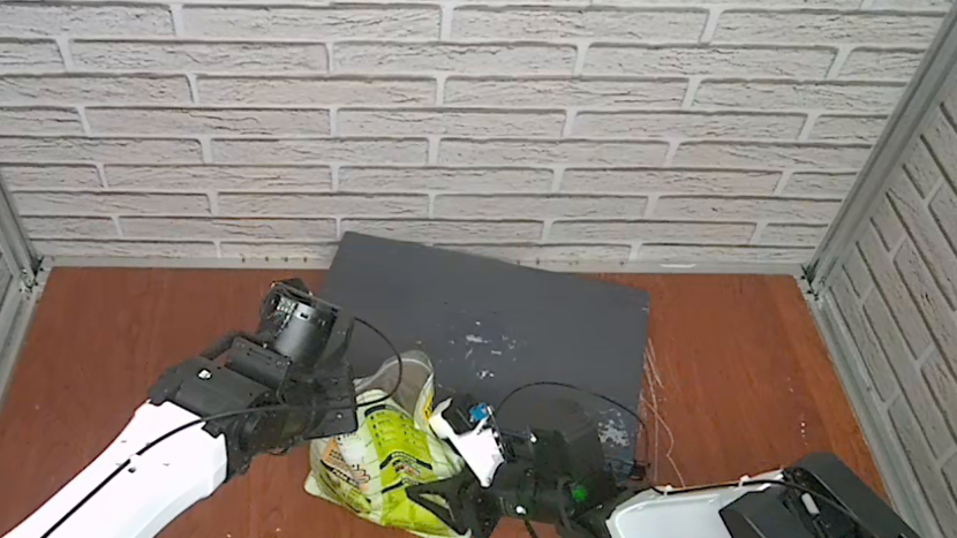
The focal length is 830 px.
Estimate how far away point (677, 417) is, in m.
1.067
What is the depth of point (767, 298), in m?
1.209
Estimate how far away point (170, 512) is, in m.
0.544
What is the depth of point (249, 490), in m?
1.002
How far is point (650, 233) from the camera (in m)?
1.229
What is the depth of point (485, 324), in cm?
112.0
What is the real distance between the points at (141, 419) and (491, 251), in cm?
78.8
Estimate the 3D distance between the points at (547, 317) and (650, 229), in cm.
22.5
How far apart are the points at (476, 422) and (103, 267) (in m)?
0.672
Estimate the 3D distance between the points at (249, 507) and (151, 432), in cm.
45.9
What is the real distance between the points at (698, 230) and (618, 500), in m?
0.614
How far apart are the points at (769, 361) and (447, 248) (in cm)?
47.3
